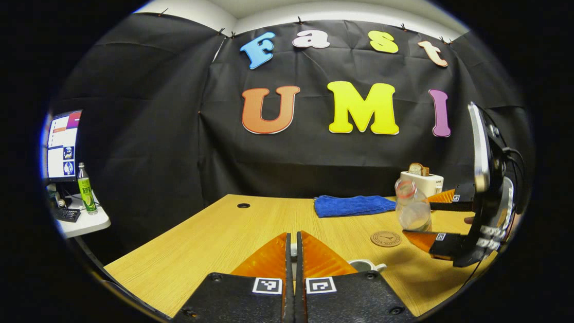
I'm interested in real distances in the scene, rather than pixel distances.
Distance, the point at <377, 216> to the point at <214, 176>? 30.9 in
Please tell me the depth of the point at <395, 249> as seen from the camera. 10.5 in
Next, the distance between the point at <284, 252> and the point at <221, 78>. 39.6 in
